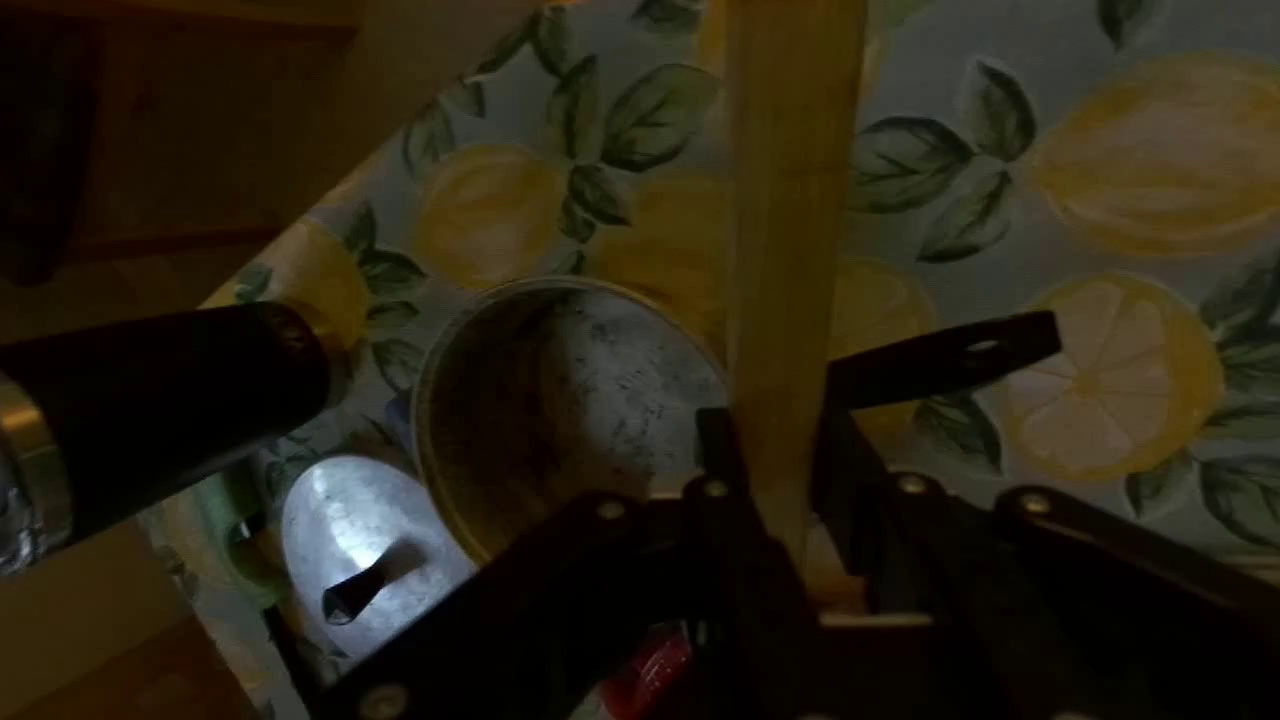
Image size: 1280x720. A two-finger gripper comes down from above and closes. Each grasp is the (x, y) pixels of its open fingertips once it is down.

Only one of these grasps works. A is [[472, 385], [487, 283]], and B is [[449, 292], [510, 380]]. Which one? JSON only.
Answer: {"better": "B", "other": "finger_hits_object"}

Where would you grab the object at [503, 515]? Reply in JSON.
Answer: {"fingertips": [[424, 321], [535, 357]]}

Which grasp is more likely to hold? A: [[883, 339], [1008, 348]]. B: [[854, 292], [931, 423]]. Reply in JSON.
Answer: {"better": "B", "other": "too_narrow"}

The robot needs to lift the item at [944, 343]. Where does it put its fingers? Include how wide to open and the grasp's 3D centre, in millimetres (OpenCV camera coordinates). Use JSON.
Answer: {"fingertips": [[925, 289], [962, 397]], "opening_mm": 44, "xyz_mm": [113, -8, 278]}

